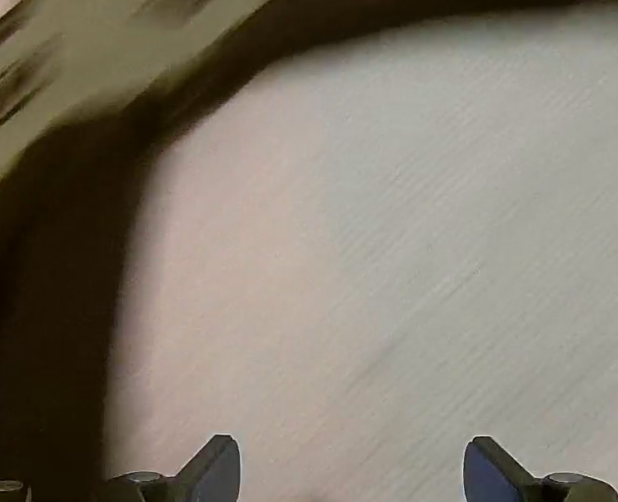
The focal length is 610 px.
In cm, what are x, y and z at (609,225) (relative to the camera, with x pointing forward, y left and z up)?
(21.6, -11.2, 1.1)

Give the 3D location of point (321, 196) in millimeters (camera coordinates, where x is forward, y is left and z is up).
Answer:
(261, -5, 23)

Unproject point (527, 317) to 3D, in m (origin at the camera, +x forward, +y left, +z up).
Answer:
(0.209, -0.076, -0.023)

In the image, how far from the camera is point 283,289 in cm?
24.4

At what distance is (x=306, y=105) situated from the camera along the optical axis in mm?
290

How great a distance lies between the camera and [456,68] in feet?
0.901

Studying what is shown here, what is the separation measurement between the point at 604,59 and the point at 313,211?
0.496ft

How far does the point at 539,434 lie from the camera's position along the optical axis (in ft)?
0.614

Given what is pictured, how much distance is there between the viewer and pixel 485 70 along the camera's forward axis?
0.884ft

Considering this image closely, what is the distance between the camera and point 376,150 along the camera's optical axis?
0.264 meters

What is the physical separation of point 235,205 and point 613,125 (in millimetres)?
166

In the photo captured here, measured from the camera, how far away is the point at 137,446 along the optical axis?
0.753 feet

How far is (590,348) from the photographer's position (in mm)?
196

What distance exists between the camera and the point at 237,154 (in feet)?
0.943

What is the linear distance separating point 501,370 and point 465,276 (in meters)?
0.038
